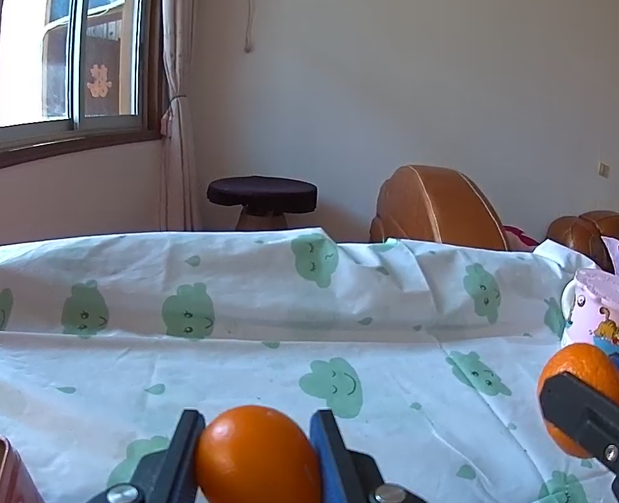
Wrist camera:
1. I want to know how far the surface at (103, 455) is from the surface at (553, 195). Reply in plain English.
Around 2823 millimeters.
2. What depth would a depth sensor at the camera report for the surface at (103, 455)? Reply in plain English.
It's roughly 167 millimeters from the lens.
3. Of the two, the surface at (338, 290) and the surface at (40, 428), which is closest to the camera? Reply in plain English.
The surface at (40, 428), by the look of it.
